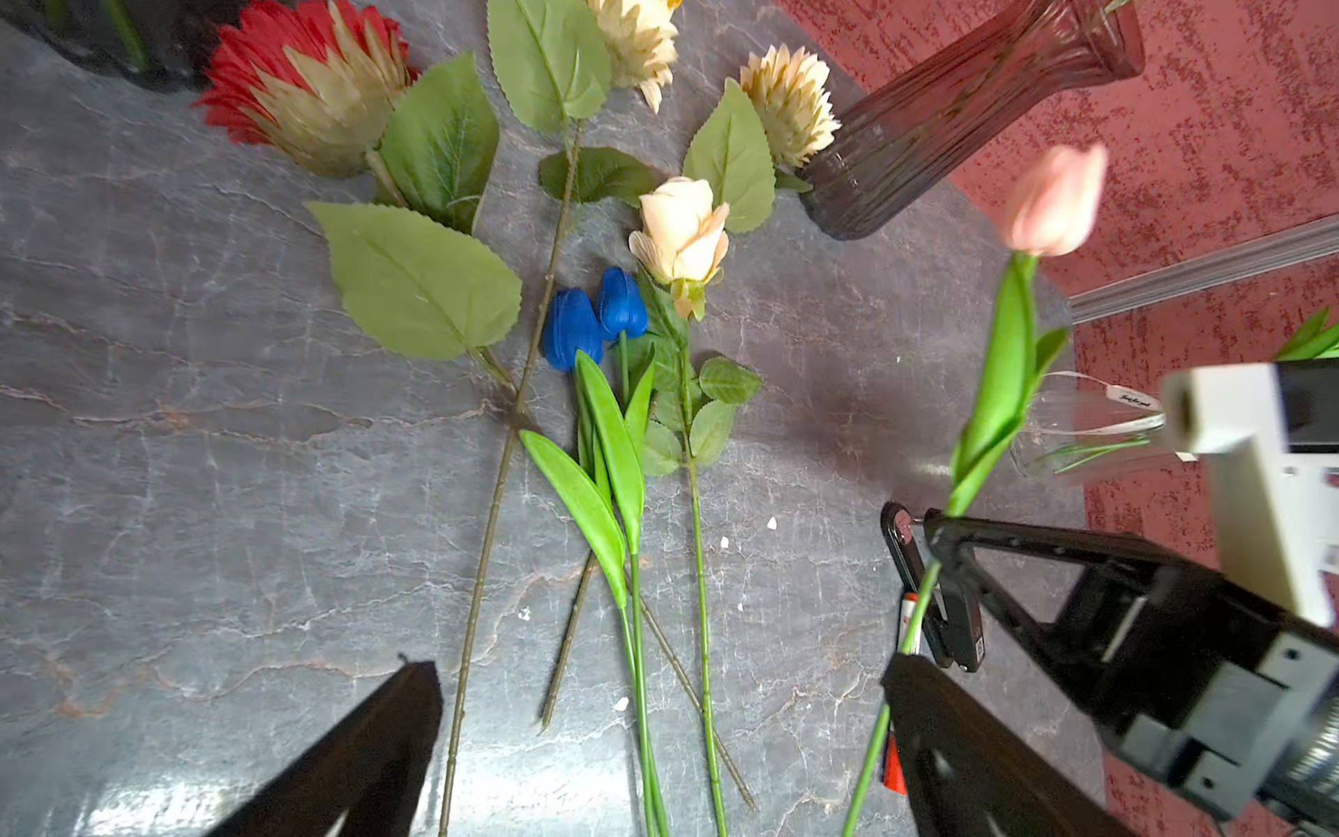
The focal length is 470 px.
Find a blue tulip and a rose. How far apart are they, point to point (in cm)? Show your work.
Blue tulip: pixel (621, 298), depth ≈ 28.4 cm
Rose: pixel (681, 245), depth ≈ 29.7 cm
Difference across the image ≈ 5.0 cm
Depth difference = 29.7 - 28.4 = 1.3 cm
Total distance = √(difference across the image² + depth difference²) = √(5.0² + 1.3²) = 5.2 cm
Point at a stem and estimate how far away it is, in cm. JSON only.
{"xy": [574, 149], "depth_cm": 30.7}
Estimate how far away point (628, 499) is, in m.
0.280
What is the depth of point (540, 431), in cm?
27.7
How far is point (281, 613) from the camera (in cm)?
20.4
